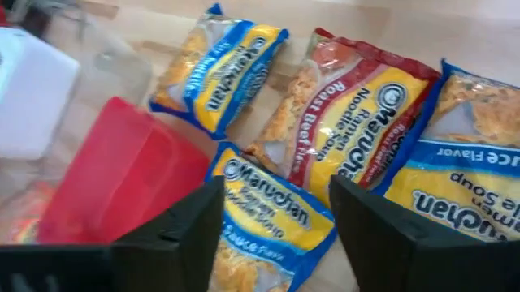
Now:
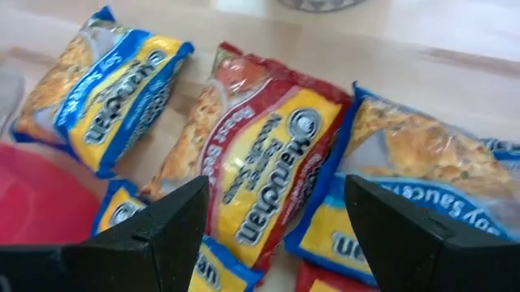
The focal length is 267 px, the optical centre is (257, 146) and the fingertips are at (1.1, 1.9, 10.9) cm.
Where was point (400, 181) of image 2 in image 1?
[484, 147]
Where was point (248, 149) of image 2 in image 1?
[339, 117]
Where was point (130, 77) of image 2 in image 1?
[238, 59]
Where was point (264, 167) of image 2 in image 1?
[353, 132]
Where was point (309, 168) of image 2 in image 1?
[393, 136]
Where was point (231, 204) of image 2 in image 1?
[323, 162]
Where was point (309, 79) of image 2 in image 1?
[396, 59]
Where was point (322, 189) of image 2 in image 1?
[404, 154]
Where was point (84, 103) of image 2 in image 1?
[203, 80]
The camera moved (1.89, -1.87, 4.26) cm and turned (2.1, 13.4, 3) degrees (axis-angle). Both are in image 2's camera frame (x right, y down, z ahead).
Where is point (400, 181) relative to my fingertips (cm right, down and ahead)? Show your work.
Match in image 1: (484, 147)
Lens distortion: small
Corrected for the turn = (484, 147) rotated by (-2.1, -13.4, -3) degrees = (393, 147)
Shift in y = 147 - 181 = -34 px
Pixels from centre = 147 - 146 = 1 px
Depth = (focal length * move down - pixels from centre * move ahead) / shift = (267 * (-1.87) - 1 * 4.26) / (-34) = (-499.29 - 4.26) / (-34) = -503.55 / (-34) = 14.8 cm
Right of the camera = (x - centre x) * depth / focal length = (400 - 257) * 14.8 / 267 = 7.9 cm
Down from the camera = (y - centre y) * depth / focal length = (181 - 146) * 14.8 / 267 = 1.9 cm
From the fingertips = (right, down, depth) - fingertips = (7.9, 1.9, 14.8) - (1.1, 1.9, 10.9) = (6.8, 0.0, 3.9) cm
Between the fingers? no
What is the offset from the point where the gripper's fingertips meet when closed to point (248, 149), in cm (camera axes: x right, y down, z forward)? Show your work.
Match in image 1: (339, 117)
Lens distortion: small
Corrected for the turn = (339, 117) rotated by (-2.1, -13.4, -3) degrees = (273, 125)
Shift in x = 273 - 248 = 25 px
Pixels from centre = 273 - 257 = 16 px
Depth = (focal length * move right - pixels from centre * move ahead) / shift = (267 * 1.89 - 16 * 4.26) / 25 = (504.63 - 68.16) / 25 = 436.47 / 25 = 17.5 cm
Right of the camera = (x - centre x) * depth / focal length = (248 - 257) * 17.5 / 267 = -0.6 cm
Down from the camera = (y - centre y) * depth / focal length = (149 - 146) * 17.5 / 267 = 0.2 cm
From the fingertips = (right, down, depth) - fingertips = (-0.6, 0.2, 17.5) - (1.1, 1.9, 10.9) = (-1.7, -1.7, 6.6) cm
Between the fingers? no
